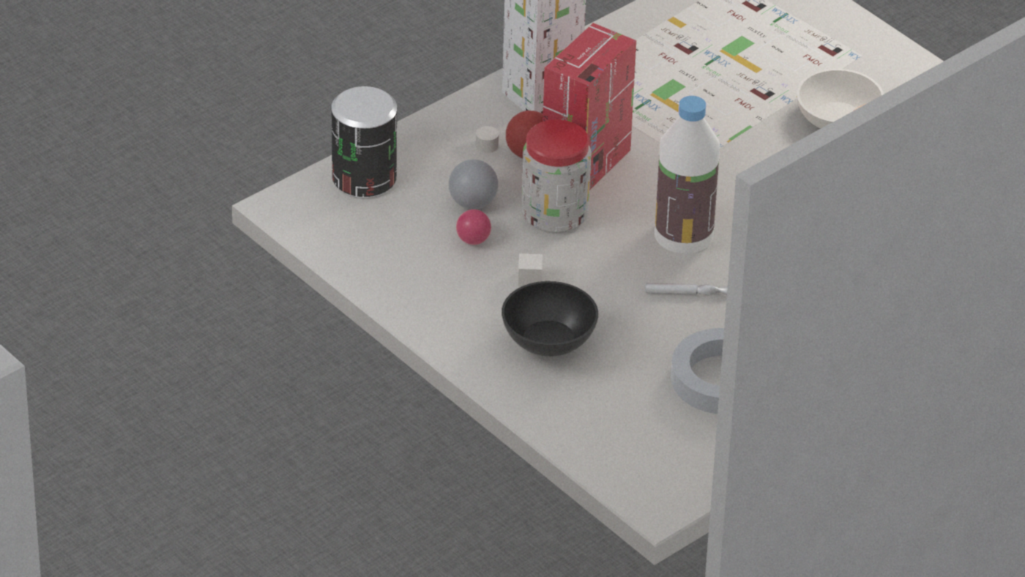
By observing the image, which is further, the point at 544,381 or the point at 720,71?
the point at 720,71

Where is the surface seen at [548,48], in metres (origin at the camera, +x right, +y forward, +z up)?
(0.041, 4.629, 0.277)

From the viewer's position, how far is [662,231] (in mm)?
4503

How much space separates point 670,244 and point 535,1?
0.32 metres

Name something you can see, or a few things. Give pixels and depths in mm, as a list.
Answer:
- box [595, 93]: 4499 mm
- bowl [550, 317]: 4410 mm

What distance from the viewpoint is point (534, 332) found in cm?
439.5

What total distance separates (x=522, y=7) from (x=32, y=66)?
4.355ft

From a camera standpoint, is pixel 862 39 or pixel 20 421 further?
pixel 862 39

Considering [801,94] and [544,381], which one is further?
[801,94]

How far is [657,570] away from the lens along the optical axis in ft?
16.37

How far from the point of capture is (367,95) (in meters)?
4.54

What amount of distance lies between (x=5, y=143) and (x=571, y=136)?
1358 millimetres

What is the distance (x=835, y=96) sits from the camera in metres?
4.72

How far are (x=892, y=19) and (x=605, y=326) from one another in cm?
158.6

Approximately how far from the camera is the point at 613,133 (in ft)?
15.04

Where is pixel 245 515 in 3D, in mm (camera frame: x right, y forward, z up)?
(-336, 5048, -285)

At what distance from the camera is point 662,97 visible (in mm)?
4722

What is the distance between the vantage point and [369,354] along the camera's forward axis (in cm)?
528.4
